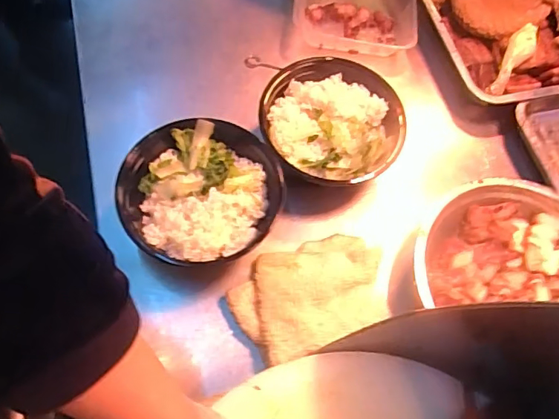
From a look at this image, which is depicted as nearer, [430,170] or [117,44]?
[117,44]

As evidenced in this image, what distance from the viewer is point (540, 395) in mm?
494

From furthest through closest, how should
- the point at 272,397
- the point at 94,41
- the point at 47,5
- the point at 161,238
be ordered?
1. the point at 47,5
2. the point at 94,41
3. the point at 161,238
4. the point at 272,397

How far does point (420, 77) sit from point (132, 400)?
22.22 inches

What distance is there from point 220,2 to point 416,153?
37.2cm

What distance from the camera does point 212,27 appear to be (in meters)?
0.710

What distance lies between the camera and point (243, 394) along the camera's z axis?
460mm

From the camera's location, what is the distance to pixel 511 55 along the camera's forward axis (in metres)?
0.640

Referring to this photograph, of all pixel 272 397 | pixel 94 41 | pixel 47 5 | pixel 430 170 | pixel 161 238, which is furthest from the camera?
pixel 47 5

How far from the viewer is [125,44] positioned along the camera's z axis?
0.675m

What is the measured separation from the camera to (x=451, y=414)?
0.457 m

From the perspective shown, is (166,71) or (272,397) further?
(166,71)

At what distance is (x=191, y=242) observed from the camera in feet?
1.694

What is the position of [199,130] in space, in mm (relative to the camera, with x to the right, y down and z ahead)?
(-91, -90, 558)

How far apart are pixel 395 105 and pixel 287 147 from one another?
0.144 metres

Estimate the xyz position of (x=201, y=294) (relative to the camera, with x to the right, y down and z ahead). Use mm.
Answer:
(-86, 94, 549)

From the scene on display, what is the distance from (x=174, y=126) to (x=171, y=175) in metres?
0.056

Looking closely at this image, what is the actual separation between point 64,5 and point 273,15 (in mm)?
1286

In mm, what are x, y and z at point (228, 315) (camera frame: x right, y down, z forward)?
(-55, 114, 538)

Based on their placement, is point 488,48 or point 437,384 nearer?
point 437,384

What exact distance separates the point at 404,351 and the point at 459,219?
19.4cm

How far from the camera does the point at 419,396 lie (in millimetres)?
467

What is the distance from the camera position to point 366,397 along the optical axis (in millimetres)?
467
